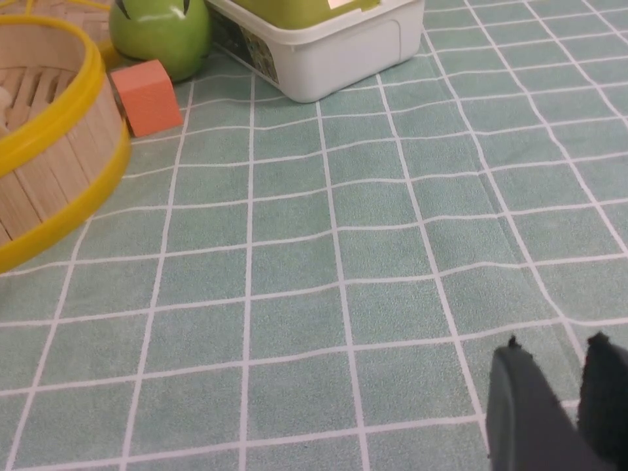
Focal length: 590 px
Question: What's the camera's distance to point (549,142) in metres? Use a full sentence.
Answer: The scene depth at point (549,142) is 0.362 metres.

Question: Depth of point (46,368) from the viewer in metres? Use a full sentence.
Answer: Looking through the camera, point (46,368) is about 0.277 metres away.

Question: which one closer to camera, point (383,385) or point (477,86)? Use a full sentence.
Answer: Comparing point (383,385) and point (477,86), the smaller distance from the camera belongs to point (383,385).

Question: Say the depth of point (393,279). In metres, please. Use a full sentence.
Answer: The estimated depth of point (393,279) from the camera is 0.293 metres.

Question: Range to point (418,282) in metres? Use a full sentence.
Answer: Relative to the camera, point (418,282) sits at a depth of 0.290 metres.

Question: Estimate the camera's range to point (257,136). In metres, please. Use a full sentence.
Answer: From the viewpoint of this photo, point (257,136) is 0.404 metres away.

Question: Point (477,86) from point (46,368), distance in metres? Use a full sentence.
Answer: The segment joining point (477,86) and point (46,368) has a length of 0.325 metres.

